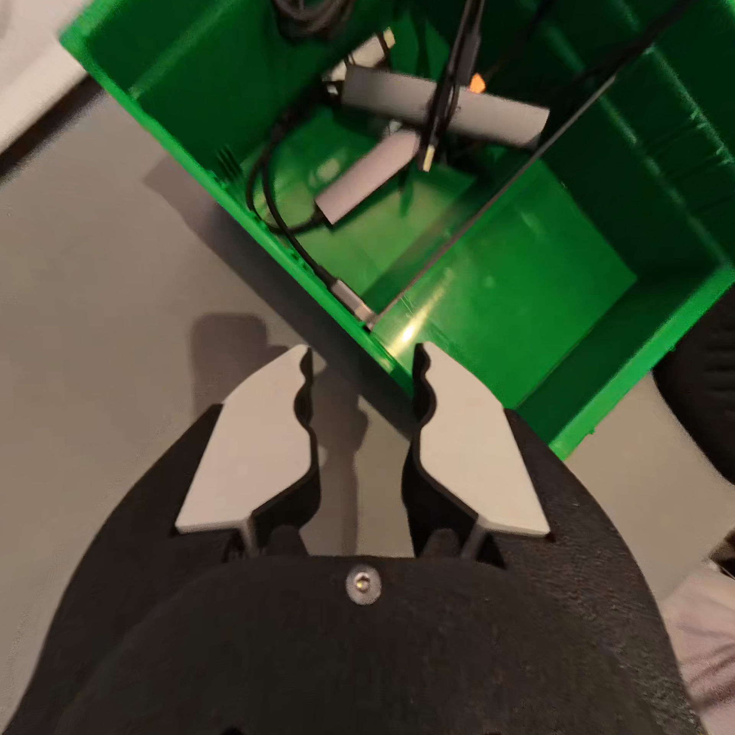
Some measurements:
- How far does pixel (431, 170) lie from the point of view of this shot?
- 220 mm
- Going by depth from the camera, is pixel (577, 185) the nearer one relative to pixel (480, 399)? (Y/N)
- N
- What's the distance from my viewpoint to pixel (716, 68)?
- 143 mm
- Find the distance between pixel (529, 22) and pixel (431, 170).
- 85 mm
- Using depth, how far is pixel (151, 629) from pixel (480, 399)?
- 88 mm
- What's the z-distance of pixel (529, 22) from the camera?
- 175 mm
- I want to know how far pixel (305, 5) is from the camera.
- 142 mm
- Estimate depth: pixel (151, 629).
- 44 mm
